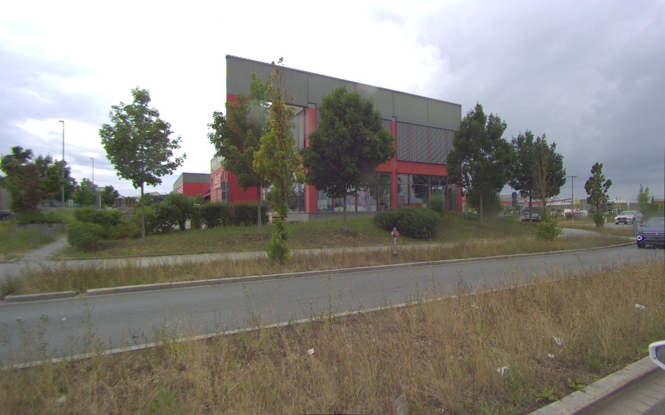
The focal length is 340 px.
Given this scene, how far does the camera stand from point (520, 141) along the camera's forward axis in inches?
1175

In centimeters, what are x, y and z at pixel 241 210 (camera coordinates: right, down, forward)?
(-607, 4, 2215)

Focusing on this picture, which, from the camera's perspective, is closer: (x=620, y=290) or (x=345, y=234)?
(x=620, y=290)

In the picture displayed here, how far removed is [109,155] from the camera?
48.3ft

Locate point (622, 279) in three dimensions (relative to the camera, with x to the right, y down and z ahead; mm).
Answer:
(5179, 1208, 6143)

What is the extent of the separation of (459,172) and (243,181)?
16.8m

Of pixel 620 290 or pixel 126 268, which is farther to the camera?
pixel 126 268

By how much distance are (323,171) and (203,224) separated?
863 cm

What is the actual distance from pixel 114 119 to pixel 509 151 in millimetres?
25392

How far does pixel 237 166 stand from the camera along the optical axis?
50.9ft

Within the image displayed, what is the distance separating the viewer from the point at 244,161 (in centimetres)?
1572

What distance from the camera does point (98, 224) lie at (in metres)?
13.2

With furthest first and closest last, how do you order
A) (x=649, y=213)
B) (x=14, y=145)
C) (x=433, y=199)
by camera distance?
(x=649, y=213)
(x=14, y=145)
(x=433, y=199)

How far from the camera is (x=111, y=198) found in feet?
233

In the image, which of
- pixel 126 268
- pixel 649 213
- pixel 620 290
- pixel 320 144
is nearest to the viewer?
pixel 620 290

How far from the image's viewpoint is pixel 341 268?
9.99 metres

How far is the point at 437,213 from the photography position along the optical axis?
931 inches

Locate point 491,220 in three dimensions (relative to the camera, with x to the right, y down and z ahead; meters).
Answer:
(13.61, 0.83, 29.67)

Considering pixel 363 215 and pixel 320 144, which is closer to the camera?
pixel 320 144

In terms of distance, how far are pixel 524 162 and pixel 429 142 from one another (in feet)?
27.3

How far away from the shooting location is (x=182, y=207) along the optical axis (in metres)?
19.9

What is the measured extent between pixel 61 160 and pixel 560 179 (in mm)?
51518

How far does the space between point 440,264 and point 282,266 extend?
203 inches
